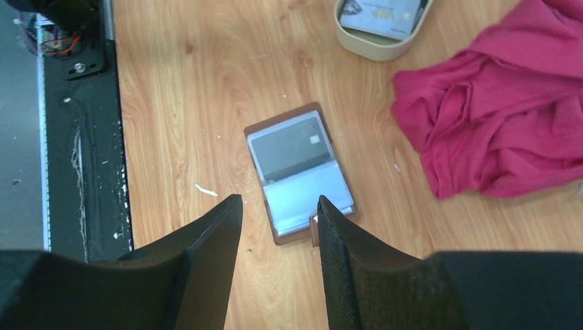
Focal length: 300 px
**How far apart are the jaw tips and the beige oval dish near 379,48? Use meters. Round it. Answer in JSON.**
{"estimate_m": 0.28}

